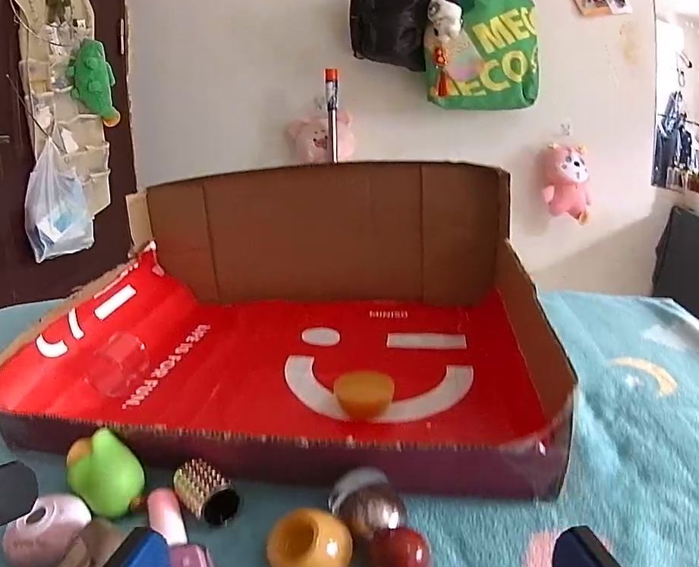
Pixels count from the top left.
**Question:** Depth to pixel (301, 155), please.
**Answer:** 139.4 centimetres

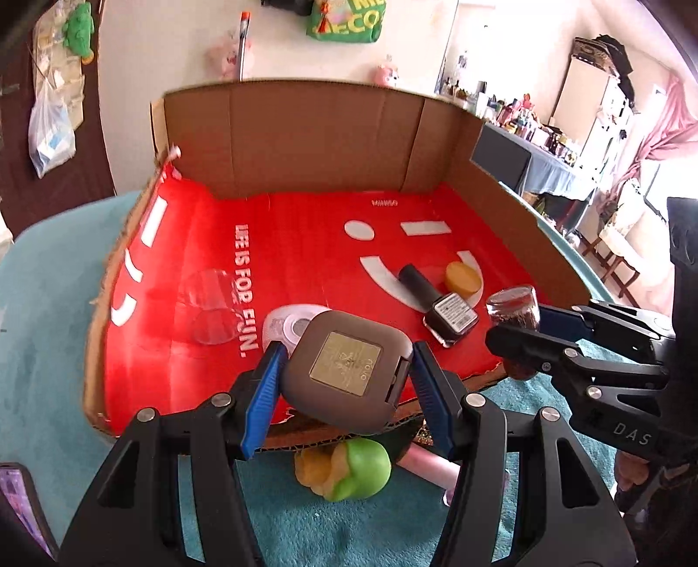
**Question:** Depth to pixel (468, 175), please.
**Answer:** 30.4 centimetres

